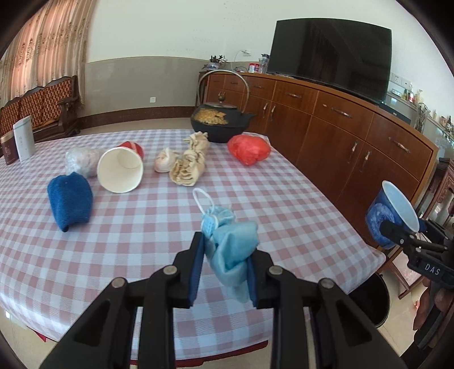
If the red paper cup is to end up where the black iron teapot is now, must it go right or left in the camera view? Right.
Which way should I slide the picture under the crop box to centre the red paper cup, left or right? Right.
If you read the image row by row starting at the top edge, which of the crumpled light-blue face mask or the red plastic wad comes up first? The red plastic wad.
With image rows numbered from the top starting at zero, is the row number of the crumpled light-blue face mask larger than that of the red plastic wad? Yes.
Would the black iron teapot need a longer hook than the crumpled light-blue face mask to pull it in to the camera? Yes.
